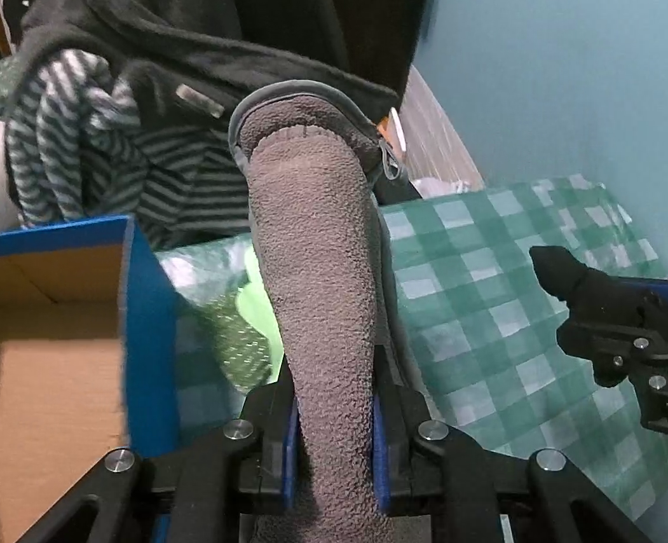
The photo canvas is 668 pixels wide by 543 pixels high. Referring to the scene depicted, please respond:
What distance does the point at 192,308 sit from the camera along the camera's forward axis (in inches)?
12.23

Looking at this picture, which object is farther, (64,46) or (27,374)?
(64,46)

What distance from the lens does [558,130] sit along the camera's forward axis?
54.1cm

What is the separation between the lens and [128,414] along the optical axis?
165 mm

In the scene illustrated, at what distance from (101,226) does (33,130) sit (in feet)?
0.866

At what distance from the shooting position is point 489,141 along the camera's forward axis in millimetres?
756

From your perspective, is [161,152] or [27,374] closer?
[27,374]

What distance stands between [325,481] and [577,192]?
47.9cm

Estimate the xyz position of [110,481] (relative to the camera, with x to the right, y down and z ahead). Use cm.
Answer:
(-4.3, 4.1, 5.8)

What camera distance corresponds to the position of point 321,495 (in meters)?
0.085

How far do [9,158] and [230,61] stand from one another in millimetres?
300

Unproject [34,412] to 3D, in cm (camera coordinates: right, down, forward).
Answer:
(-25.5, 12.5, 24.5)

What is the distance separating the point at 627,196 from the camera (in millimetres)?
427

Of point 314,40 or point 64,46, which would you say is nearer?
point 64,46

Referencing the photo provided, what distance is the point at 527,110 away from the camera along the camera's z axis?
60.5 centimetres

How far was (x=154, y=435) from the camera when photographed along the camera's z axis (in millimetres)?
200

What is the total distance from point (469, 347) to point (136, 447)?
0.859 feet

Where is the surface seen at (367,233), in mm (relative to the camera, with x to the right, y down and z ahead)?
(12, -14, 142)

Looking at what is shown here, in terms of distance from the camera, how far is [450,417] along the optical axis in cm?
28.4

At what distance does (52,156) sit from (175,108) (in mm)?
161

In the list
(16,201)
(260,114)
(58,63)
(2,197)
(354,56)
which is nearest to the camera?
(260,114)

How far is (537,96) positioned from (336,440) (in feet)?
2.264

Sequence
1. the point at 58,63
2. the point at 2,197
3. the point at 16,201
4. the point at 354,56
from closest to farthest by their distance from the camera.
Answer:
the point at 58,63 < the point at 16,201 < the point at 2,197 < the point at 354,56
